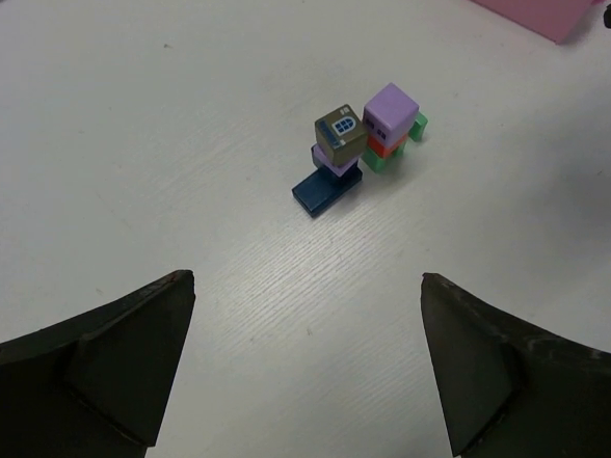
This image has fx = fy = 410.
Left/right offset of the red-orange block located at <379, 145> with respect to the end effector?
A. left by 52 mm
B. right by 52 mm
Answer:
B.
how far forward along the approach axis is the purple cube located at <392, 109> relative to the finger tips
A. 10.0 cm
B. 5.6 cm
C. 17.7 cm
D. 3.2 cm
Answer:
C.
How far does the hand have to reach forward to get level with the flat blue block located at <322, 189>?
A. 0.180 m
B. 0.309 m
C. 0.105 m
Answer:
A.
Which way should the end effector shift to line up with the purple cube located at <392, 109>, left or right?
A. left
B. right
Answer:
B.
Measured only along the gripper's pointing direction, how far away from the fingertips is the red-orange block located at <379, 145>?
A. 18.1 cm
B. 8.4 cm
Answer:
A.
